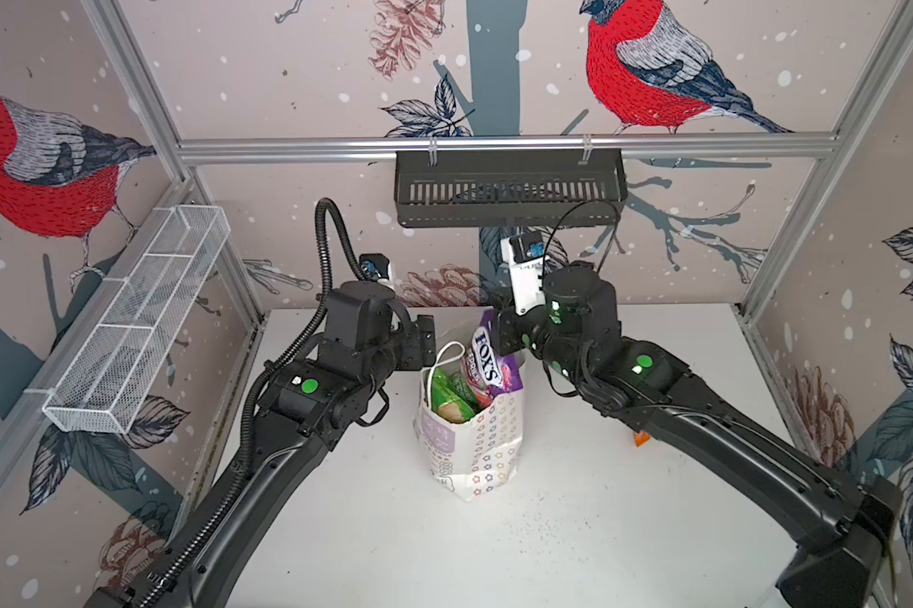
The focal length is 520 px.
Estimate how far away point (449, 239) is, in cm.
112.3
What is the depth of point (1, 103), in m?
0.630
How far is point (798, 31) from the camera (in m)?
0.825
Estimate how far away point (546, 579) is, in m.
0.844
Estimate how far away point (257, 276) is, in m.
1.189
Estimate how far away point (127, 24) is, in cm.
79.6
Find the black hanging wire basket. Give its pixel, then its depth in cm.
(431, 193), 95.0 cm
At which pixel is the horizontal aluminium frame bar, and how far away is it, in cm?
(401, 148), 95.2 cm
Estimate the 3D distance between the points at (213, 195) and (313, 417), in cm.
76.1
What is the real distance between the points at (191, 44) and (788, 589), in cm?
107.6
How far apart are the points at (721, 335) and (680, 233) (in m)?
0.260
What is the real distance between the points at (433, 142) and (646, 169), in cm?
41.5
